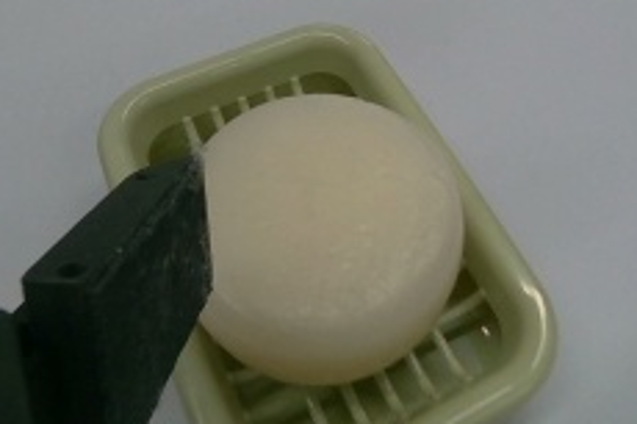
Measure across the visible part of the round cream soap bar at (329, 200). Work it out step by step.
Real span ≈ 6.7 cm
Edges: (326, 94), (336, 382)
Span in the image = √((336 - 326)² + (382 - 94)²) = 288 px
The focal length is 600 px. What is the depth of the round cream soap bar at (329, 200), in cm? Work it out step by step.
Depth = focal length × real span / span in the image = 600 × 6.7 / 288 = 14.0 cm
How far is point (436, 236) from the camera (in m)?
0.133
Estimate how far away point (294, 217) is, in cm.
13.1
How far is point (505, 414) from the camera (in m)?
0.131
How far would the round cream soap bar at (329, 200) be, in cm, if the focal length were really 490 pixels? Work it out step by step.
Depth = focal length × real span / span in the image = 490 × 6.7 / 288 = 11.4 cm
